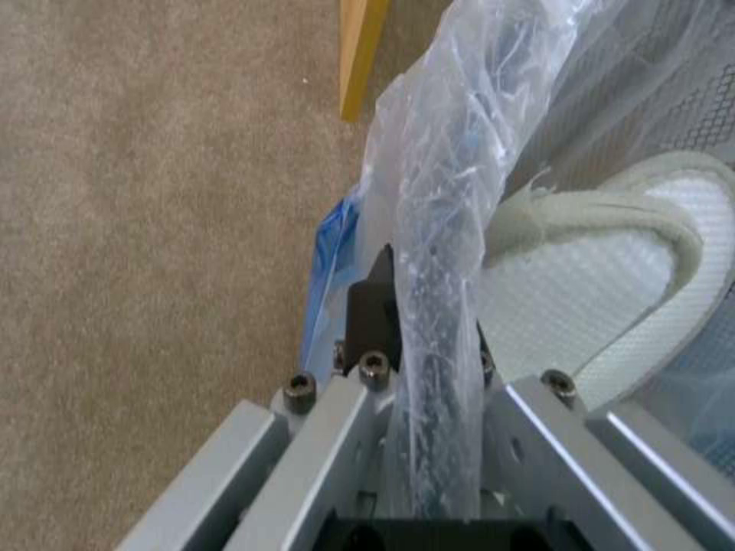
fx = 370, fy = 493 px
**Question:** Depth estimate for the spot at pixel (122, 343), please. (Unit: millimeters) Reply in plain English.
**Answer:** Along the camera's viewing axis, the spot at pixel (122, 343) is 379 mm out.

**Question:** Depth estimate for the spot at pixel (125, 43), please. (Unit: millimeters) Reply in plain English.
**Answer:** Along the camera's viewing axis, the spot at pixel (125, 43) is 501 mm out.

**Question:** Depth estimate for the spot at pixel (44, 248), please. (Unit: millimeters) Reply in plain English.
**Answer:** Along the camera's viewing axis, the spot at pixel (44, 248) is 389 mm out.

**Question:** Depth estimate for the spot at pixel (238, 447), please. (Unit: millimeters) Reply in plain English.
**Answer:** Along the camera's viewing axis, the spot at pixel (238, 447) is 79 mm out.

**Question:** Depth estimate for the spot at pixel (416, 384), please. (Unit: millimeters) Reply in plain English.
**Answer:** Along the camera's viewing axis, the spot at pixel (416, 384) is 96 mm out.

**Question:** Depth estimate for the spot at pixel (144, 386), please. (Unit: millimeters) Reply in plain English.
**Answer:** Along the camera's viewing axis, the spot at pixel (144, 386) is 371 mm out.

